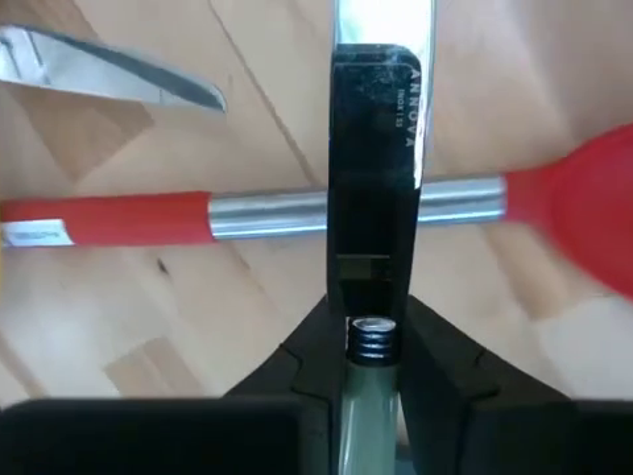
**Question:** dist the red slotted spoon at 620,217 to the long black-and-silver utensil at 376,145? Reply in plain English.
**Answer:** ~112 millimeters

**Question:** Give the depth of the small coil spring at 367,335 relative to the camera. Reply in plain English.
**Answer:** 88 millimeters.

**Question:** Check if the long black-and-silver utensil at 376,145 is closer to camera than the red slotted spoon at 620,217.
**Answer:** Yes

